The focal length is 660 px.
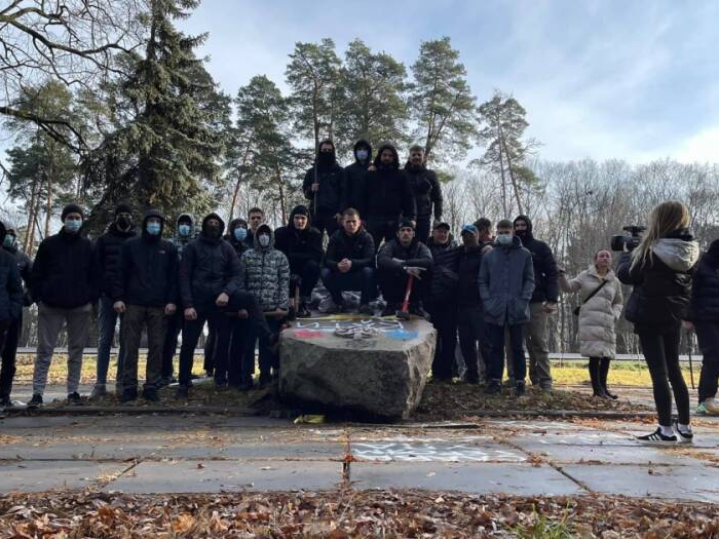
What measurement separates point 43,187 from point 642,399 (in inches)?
1199

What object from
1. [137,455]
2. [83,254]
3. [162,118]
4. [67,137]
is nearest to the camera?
[137,455]

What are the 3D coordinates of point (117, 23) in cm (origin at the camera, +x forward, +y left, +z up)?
(1289, 472, 481)

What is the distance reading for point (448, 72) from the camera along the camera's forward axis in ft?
98.2

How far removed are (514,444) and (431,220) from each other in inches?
218

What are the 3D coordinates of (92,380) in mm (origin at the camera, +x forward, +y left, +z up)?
(12929, 5214, -2170)

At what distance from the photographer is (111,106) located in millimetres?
20028

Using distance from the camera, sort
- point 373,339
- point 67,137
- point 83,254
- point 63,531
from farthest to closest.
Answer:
1. point 67,137
2. point 83,254
3. point 373,339
4. point 63,531

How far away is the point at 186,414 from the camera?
22.0ft

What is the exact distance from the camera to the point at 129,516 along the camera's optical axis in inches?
110

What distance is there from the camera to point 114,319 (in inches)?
316

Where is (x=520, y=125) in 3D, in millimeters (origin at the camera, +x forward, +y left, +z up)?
(33069, -8019, 7175)

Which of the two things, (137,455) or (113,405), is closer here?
(137,455)

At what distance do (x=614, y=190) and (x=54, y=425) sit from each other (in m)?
42.2

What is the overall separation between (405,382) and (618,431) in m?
1.93

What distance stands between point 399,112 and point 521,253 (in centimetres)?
2126

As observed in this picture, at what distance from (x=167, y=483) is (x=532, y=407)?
4.62 meters

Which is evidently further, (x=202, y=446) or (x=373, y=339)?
(x=373, y=339)

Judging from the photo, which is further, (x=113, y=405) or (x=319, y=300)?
(x=319, y=300)

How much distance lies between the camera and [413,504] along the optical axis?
3.01m

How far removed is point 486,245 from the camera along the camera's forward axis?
8.66 metres

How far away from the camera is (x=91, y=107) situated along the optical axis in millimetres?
16017

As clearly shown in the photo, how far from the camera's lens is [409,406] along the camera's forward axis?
6237 mm
